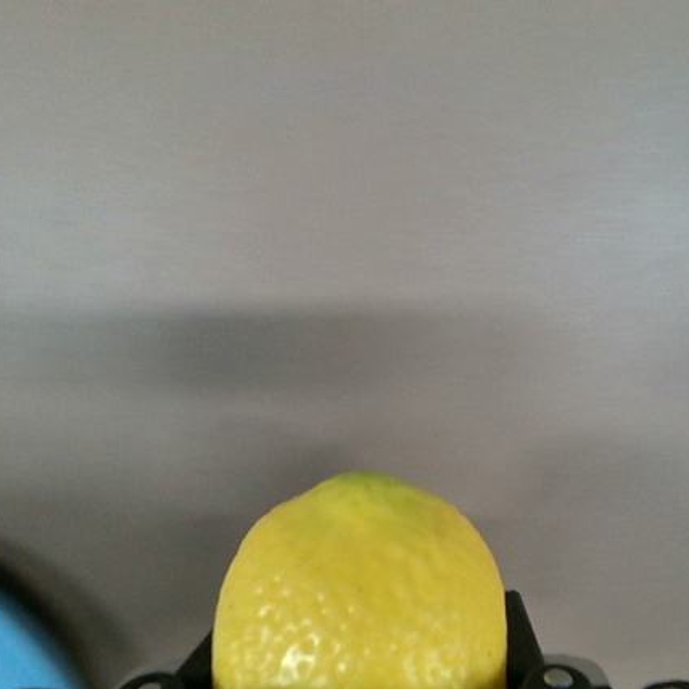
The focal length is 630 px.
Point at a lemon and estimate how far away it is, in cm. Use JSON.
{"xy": [359, 631], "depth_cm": 11.2}
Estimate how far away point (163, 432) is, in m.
0.24
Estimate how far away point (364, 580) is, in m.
0.12
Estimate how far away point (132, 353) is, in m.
0.23
